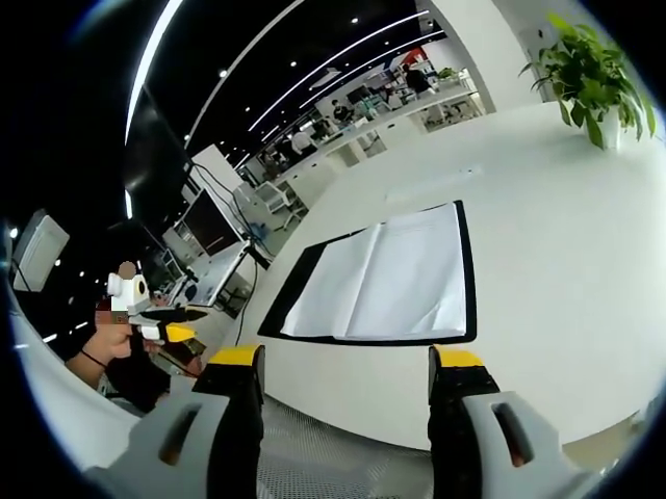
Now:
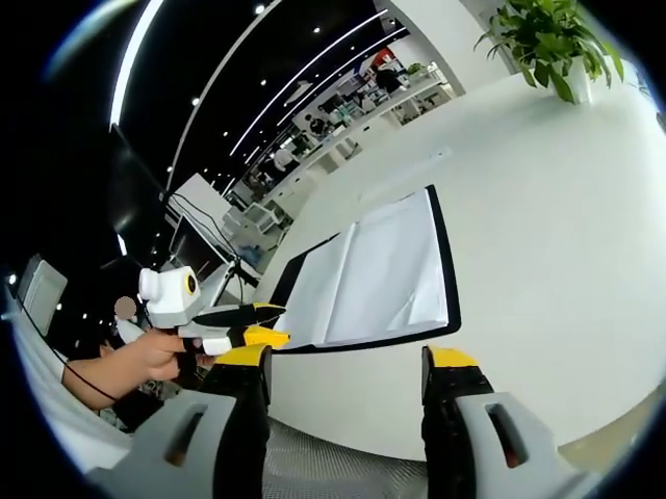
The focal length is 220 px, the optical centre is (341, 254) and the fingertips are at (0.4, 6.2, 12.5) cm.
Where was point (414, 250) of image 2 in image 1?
[441, 261]
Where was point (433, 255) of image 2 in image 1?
[458, 269]
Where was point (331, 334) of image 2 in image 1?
[353, 329]
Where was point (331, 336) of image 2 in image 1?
[353, 331]
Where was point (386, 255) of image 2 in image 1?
[413, 261]
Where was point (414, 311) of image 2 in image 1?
[438, 319]
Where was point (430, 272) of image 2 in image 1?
[455, 285]
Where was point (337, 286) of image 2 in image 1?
[361, 283]
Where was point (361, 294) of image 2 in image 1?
[386, 295]
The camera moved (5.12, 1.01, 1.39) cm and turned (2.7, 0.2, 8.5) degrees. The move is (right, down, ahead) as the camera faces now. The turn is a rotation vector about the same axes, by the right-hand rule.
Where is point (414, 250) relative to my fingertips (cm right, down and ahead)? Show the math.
Same point in image 1: (441, 261)
Lens distortion: too large to triangulate
Estimated depth ≈ 31.8 cm
Right of the camera ≈ 10.9 cm
Down from the camera ≈ -0.7 cm
Offset = (right, down, depth) − fingertips = (10.9, -0.7, 31.8) − (0.4, 6.2, 12.5) = (10.5, -6.9, 19.3) cm
Between the fingers? no
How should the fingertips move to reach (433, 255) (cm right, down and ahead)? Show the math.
Same point in image 1: (458, 269)
Lens distortion: too large to triangulate
Estimated depth ≈ 28.4 cm
Right of the camera ≈ 12.6 cm
Down from the camera ≈ 0.1 cm
Offset = (right, down, depth) − fingertips = (12.6, 0.1, 28.4) − (0.4, 6.2, 12.5) = (12.2, -6.1, 15.9) cm
Between the fingers? no
